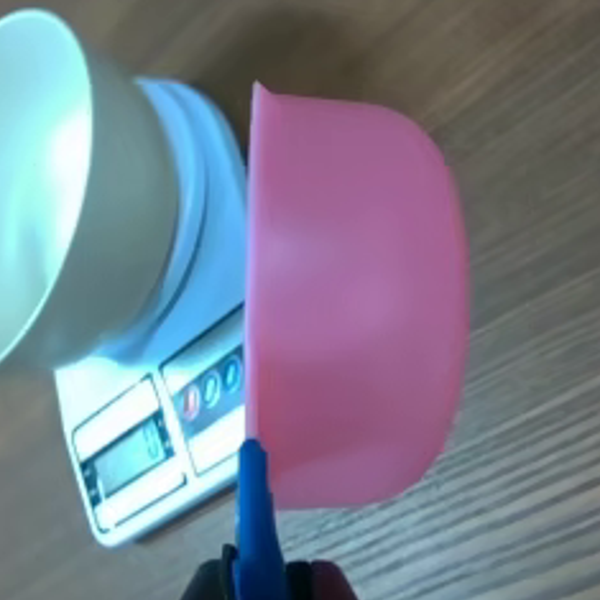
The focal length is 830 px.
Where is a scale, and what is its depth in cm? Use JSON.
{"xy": [154, 414], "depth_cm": 38.3}
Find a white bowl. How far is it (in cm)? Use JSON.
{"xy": [39, 185], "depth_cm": 42.8}
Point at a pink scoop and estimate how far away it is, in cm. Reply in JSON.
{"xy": [358, 246], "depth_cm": 12.4}
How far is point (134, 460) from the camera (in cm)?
38.9
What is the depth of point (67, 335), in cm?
33.2
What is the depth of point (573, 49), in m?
0.295
